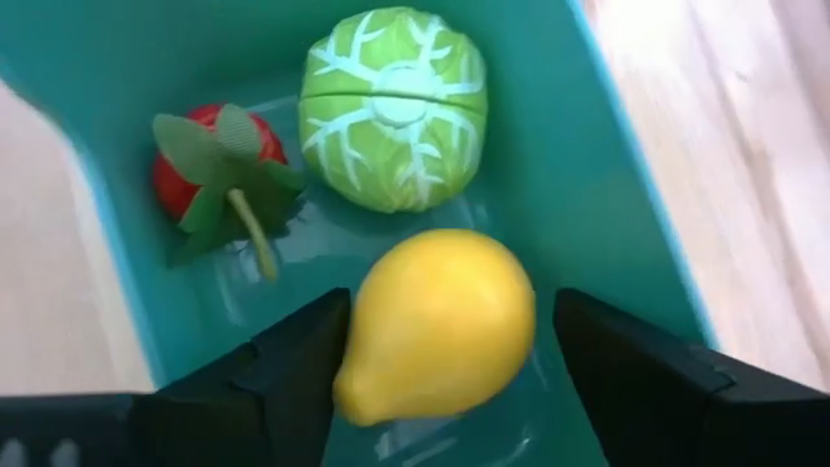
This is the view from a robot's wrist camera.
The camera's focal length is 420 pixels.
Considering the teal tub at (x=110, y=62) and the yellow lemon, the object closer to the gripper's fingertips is the yellow lemon.
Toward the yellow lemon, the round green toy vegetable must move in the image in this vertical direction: down.
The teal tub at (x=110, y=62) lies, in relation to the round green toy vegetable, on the left side of it in the image.
